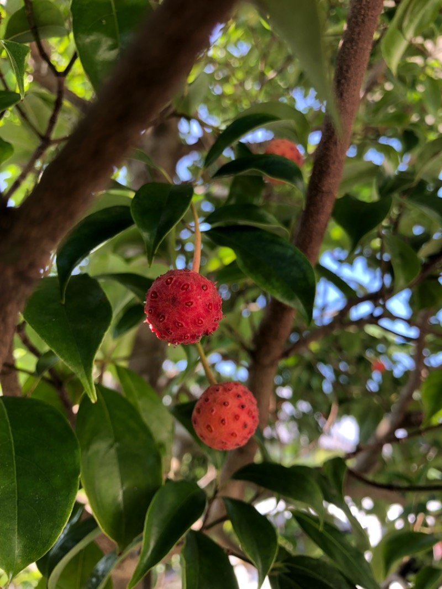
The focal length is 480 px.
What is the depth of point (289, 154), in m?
0.23
